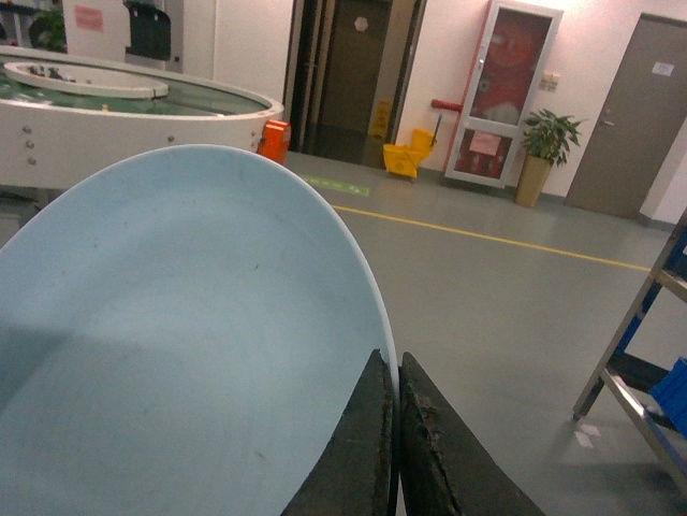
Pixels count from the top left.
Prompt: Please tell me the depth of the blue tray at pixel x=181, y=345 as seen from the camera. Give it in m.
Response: about 0.140 m

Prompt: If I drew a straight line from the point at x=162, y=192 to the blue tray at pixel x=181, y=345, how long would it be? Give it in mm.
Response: about 56 mm

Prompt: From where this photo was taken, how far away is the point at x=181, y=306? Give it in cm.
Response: about 14.6 cm

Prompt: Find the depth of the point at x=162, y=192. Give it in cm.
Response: about 15.4 cm

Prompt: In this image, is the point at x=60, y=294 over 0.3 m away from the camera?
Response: no

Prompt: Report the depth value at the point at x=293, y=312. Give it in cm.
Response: about 12.9 cm

